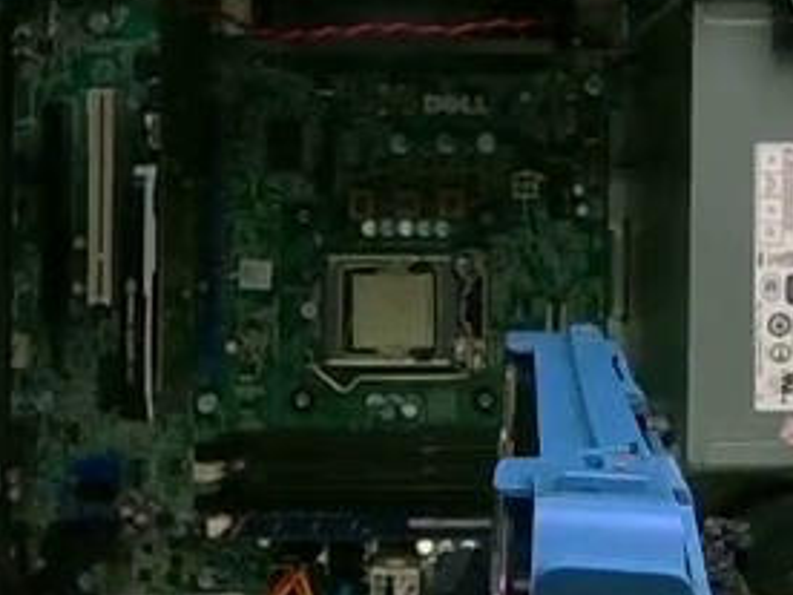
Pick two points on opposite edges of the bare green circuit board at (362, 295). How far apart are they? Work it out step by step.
Real size: about 24.3 cm
Edges: (12, 291), (610, 298)
Apparent size = sqrt((610 - 12)^2 + (298 - 291)^2) = 598 px
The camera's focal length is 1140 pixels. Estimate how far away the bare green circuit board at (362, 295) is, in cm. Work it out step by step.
Depth = focal length * real size / apparent size = 1140 * 24.3 / 598 = 46.3 cm
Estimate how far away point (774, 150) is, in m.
0.329
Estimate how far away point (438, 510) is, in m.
0.456
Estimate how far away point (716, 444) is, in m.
0.328
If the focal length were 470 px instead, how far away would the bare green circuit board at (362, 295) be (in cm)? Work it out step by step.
Depth = focal length * real size / apparent size = 470 * 24.3 / 598 = 19.1 cm
